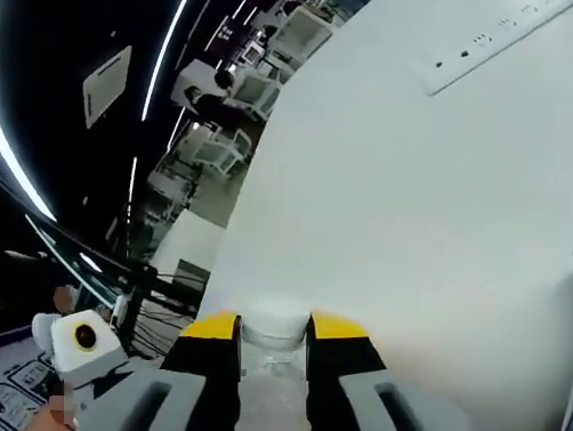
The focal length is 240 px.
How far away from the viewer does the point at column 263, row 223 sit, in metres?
It's roughly 0.367 m from the lens.

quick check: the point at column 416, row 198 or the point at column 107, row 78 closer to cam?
The point at column 416, row 198, it seems.

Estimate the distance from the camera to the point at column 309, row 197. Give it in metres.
I'd estimate 0.287 m.

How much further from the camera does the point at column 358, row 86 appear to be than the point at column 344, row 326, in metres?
Approximately 0.208 m.

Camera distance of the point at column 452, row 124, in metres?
Roughly 0.147 m.

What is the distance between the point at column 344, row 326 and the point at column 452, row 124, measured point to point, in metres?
About 0.167 m, straight-line.

